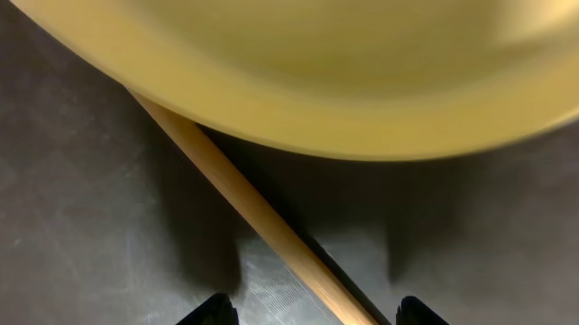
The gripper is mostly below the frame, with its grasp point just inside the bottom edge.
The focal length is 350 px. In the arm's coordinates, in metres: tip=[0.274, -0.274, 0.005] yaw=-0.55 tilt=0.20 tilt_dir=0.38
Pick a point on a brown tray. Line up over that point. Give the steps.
Brown tray: pixel (80, 212)
Where the gripper would land: (308, 291)
Offset right in the image ≈ -0.062 m
Offset up in the image ≈ 0.027 m
Image right, in the arm's axes = (cos(yaw), sin(yaw)) = (cos(-0.55), sin(-0.55)) = (0.853, -0.523)
Image up, in the arm's axes = (-sin(yaw), cos(yaw)) = (0.523, 0.853)
Move = offset right × image right + offset up × image up = -0.062 × (0.853, -0.523) + 0.027 × (0.523, 0.853) = (-0.039, 0.055) m
New position = tip + move = (0.274, -0.274) + (-0.039, 0.055) = (0.235, -0.219) m
Length of the move = √((-0.039)² + 0.055²) = 0.067 m
Lined up already (within 0.02 m)? 0.067 ≥ 0.02, so no
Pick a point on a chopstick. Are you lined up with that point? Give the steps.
Chopstick: pixel (282, 242)
Where the gripper would land: (308, 291)
Offset right in the image ≈ -0.008 m
Offset up in the image ≈ 0.016 m
Image right, in the arm's axes = (cos(yaw), sin(yaw)) = (cos(-0.55), sin(-0.55)) = (0.853, -0.523)
Image up, in the arm's axes = (-sin(yaw), cos(yaw)) = (0.523, 0.853)
Move = offset right × image right + offset up × image up = -0.008 × (0.853, -0.523) + 0.016 × (0.523, 0.853) = (0.002, 0.018) m
New position = tip + move = (0.274, -0.274) + (0.002, 0.018) = (0.276, -0.256) m
Length of the move = √(0.002² + 0.018²) = 0.018 m
Lined up (within 0.02 m)? 0.018 < 0.02, so yes
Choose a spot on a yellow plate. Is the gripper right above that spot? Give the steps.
Yellow plate: pixel (377, 65)
Where the gripper would land: (308, 291)
Offset right in the image ≈ 0.016 m
Offset up in the image ≈ 0.065 m
Image right, in the arm's axes = (cos(yaw), sin(yaw)) = (cos(-0.55), sin(-0.55)) = (0.853, -0.523)
Image up, in the arm's axes = (-sin(yaw), cos(yaw)) = (0.523, 0.853)
Move = offset right × image right + offset up × image up = 0.016 × (0.853, -0.523) + 0.065 × (0.523, 0.853) = (0.048, 0.047) m
New position = tip + move = (0.274, -0.274) + (0.048, 0.047) = (0.322, -0.227) m
Length of the move = √(0.048² + 0.047²) = 0.067 m
Lined up (within 0.02 m)? 0.067 ≥ 0.02, so no
